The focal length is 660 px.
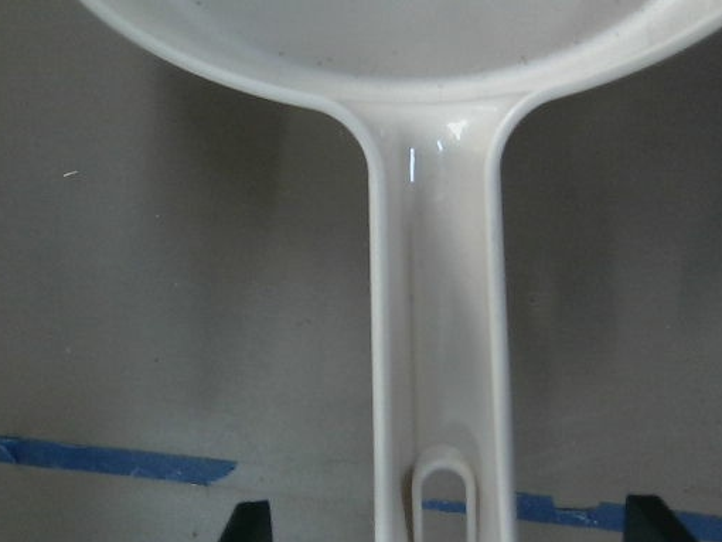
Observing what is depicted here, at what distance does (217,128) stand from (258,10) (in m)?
0.039

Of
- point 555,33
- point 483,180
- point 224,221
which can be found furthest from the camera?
point 224,221

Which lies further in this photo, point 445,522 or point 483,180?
point 445,522

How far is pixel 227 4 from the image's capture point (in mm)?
213

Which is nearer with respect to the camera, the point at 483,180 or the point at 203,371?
the point at 483,180

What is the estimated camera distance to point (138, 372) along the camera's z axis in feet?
0.764

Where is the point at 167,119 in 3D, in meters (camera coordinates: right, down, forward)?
(-0.063, -0.050, 0.220)

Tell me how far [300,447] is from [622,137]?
0.491 ft

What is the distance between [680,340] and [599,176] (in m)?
0.061

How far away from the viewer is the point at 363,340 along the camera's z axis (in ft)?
0.733

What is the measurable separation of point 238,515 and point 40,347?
0.421 ft

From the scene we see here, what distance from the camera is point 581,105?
0.680 feet

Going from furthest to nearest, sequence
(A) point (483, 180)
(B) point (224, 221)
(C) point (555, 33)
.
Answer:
(B) point (224, 221), (C) point (555, 33), (A) point (483, 180)

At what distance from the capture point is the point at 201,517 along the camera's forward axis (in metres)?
0.237

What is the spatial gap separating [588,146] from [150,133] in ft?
0.468

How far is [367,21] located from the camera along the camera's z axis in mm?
209

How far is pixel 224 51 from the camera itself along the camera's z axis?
0.209 metres

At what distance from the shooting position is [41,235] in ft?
0.753

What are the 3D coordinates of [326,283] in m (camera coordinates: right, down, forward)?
(-0.012, 0.004, 0.223)

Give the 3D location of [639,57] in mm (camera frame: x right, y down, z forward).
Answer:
(64, -49, 150)

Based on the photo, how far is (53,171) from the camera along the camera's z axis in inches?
8.91

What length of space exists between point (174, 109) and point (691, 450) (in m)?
0.207

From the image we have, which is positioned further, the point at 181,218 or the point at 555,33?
the point at 181,218
